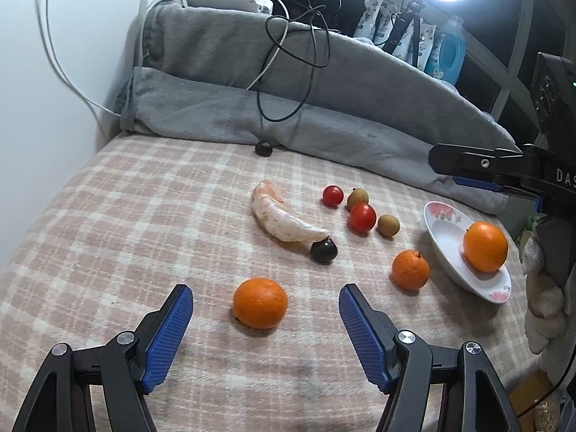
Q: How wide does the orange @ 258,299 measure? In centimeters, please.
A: About 3.5 cm, judging by the image.
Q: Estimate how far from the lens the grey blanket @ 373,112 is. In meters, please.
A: About 0.369 m.
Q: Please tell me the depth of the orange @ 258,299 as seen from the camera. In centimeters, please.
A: It's 14.8 cm away.
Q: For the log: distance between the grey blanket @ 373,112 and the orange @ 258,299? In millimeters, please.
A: They're about 372 mm apart.
